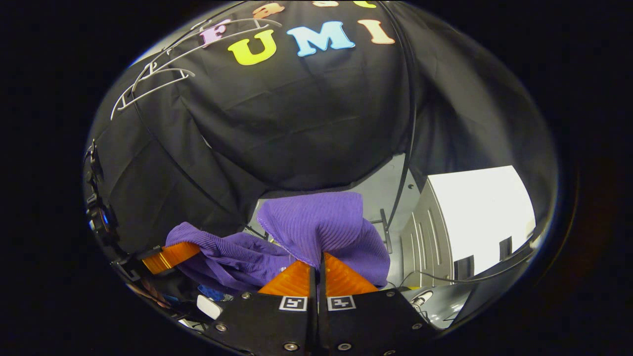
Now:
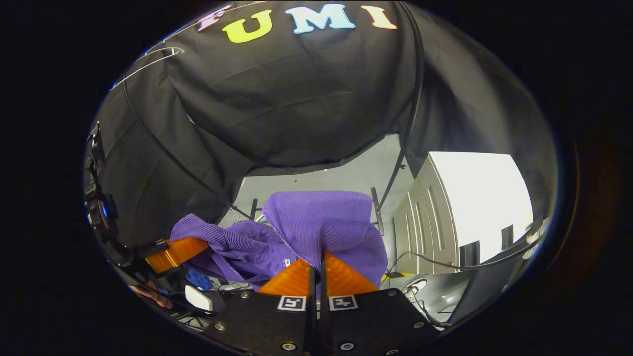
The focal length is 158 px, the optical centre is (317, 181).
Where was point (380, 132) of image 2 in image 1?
[388, 153]
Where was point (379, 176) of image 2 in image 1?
[387, 197]
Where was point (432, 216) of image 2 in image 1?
[432, 236]
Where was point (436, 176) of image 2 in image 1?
[434, 198]
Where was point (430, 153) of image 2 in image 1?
[429, 177]
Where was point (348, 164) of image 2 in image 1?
[358, 187]
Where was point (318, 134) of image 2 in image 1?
[328, 158]
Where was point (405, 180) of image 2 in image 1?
[411, 199]
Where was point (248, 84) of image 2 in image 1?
[260, 111]
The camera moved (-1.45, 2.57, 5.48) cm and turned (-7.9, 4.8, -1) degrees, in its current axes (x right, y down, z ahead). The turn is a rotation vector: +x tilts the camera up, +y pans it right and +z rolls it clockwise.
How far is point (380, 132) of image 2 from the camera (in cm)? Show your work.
In image 1: (388, 153)
Lens distortion: too large to triangulate
Estimated depth ≈ 106.8 cm
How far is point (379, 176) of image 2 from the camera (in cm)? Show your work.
In image 1: (387, 197)
Lens distortion: small
Without the rotation = (387, 197) rotated by (7.9, -4.8, 1) degrees = (371, 176)
Disparity in x = 371 - 379 = -8 px, too small to triangulate
Estimated depth ≈ 93.4 cm
